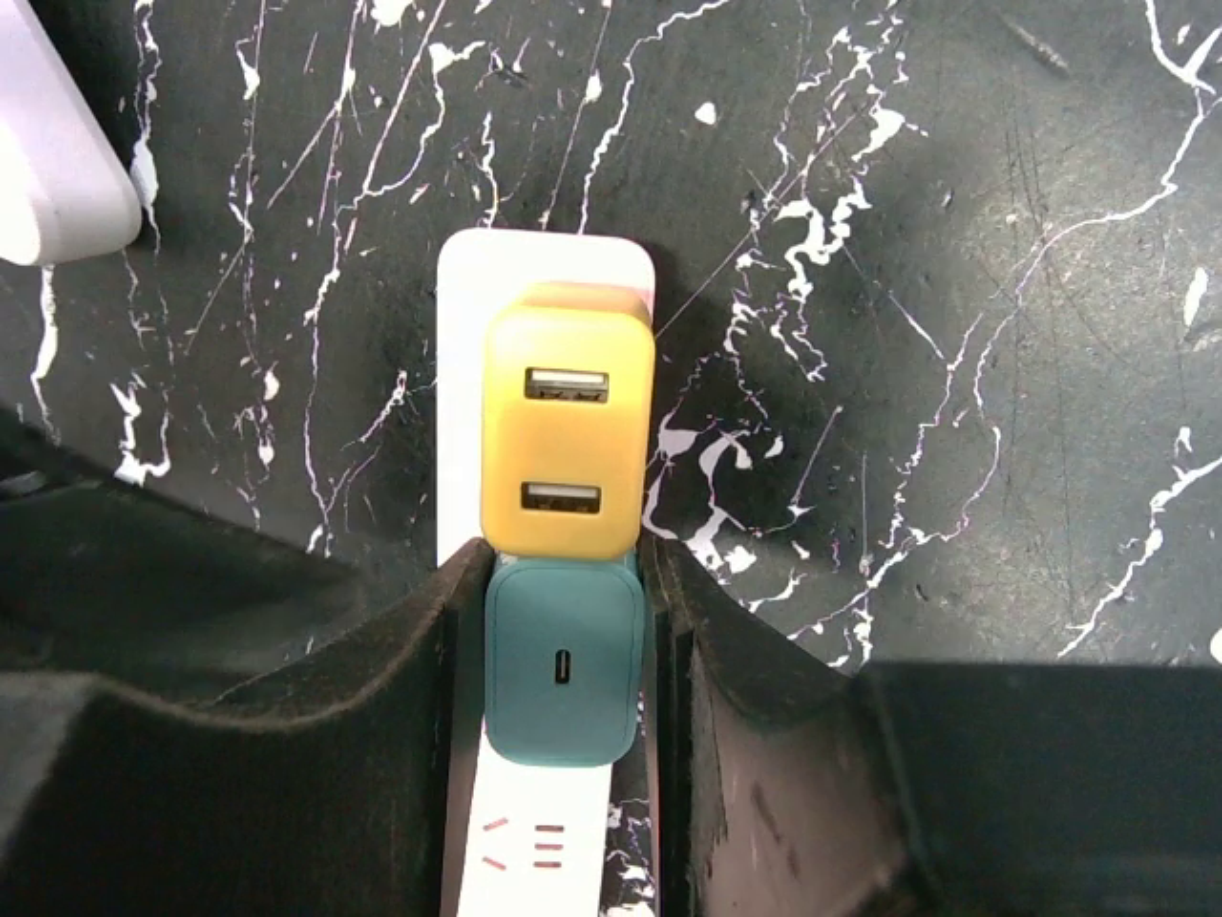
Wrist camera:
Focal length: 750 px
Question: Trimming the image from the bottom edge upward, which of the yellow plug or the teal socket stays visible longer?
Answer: the yellow plug

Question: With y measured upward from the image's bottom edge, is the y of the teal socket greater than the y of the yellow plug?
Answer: no

